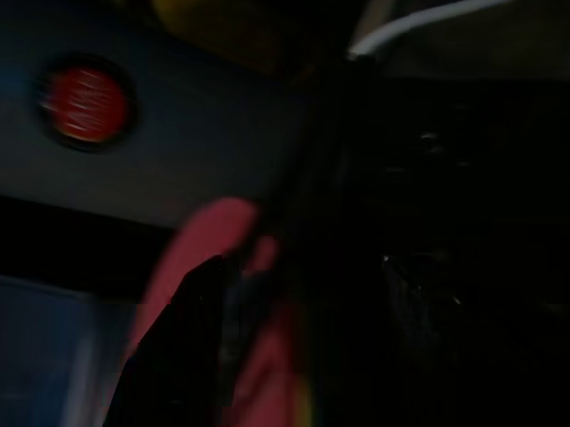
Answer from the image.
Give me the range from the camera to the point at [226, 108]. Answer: I'd say 232 mm.
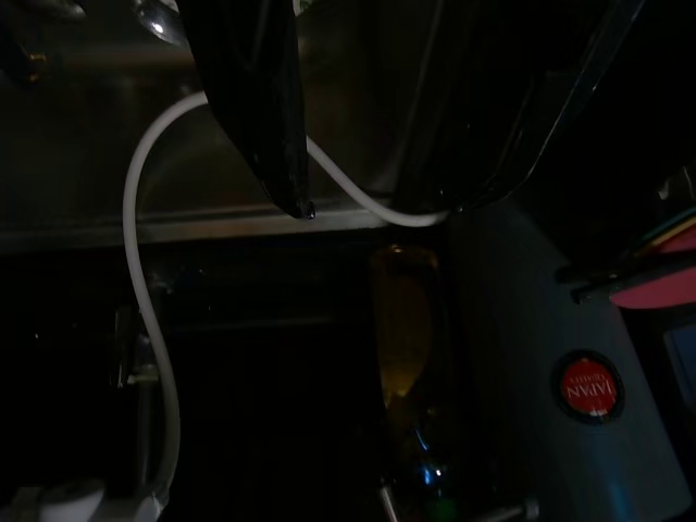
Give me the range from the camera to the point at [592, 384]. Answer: I'd say 270 mm.
